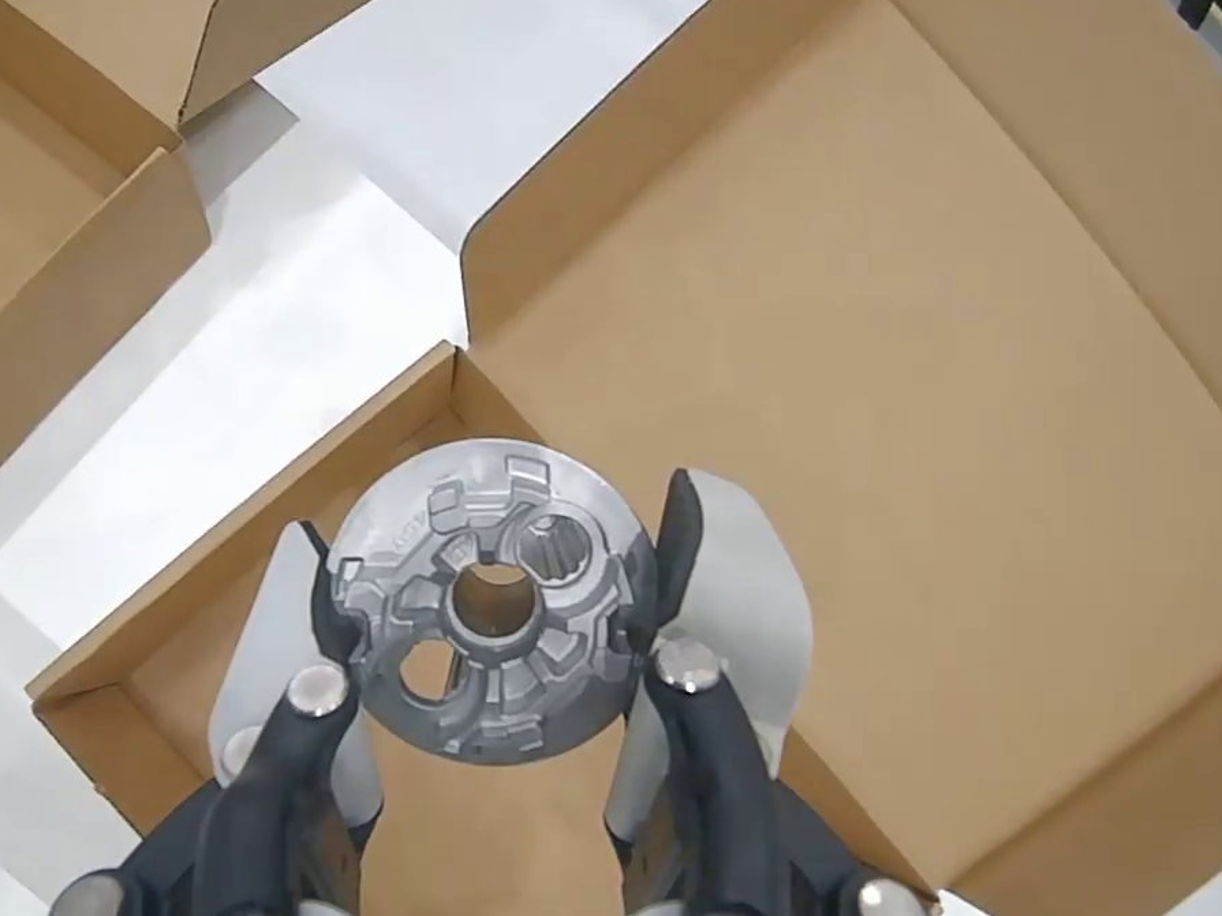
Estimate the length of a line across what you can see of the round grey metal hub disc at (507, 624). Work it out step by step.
Physical span: about 5.7 cm
Opposite edges: (455, 444), (546, 756)
Span in pixels = sqrt((546 - 455)^2 + (756 - 444)^2) = 325 px
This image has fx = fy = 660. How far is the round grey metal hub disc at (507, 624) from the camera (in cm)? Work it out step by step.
Distance from the camera = focal length * physical span / span in pixels = 660 * 5.7 / 325 = 11.6 cm
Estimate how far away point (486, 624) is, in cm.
11.3
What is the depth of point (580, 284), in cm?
24.7
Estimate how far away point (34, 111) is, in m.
0.318
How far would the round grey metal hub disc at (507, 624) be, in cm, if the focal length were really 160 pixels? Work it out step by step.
Distance from the camera = focal length * physical span / span in pixels = 160 * 5.7 / 325 = 2.8 cm
